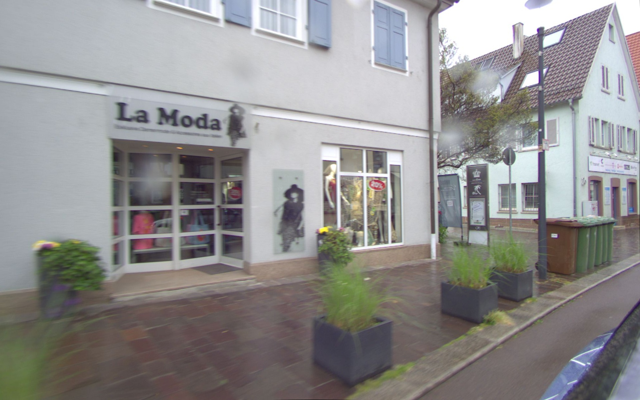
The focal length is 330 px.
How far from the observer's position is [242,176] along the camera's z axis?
6.28 meters

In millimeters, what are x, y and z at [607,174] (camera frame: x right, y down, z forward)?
(14780, -1067, 16753)

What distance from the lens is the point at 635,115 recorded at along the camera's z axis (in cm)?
1913

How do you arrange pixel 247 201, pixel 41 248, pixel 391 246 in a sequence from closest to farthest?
1. pixel 41 248
2. pixel 247 201
3. pixel 391 246

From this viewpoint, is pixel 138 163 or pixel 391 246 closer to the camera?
pixel 391 246

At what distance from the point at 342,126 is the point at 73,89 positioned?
452 centimetres

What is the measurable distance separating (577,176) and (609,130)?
4.27 metres

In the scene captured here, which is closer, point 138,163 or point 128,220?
point 128,220

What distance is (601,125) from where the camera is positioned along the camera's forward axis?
16.7 meters

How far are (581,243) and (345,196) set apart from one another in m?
4.78

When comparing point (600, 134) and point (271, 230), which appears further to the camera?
point (600, 134)

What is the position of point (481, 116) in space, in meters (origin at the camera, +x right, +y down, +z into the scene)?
(6.09, -2.80, 12.13)

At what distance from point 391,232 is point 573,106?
46.4 feet

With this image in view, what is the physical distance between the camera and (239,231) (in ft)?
20.8

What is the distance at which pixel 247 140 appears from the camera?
5.77 metres

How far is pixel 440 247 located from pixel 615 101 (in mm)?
15562

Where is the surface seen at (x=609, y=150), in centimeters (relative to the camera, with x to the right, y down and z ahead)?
(1510, -225, 1699)

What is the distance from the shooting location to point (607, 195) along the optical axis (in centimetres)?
1667

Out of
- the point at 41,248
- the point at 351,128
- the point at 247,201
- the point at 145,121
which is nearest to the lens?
the point at 41,248

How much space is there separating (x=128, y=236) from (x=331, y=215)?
3890 millimetres

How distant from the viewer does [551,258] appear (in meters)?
6.73

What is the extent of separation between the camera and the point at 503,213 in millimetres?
18520

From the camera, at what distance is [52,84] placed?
14.4ft
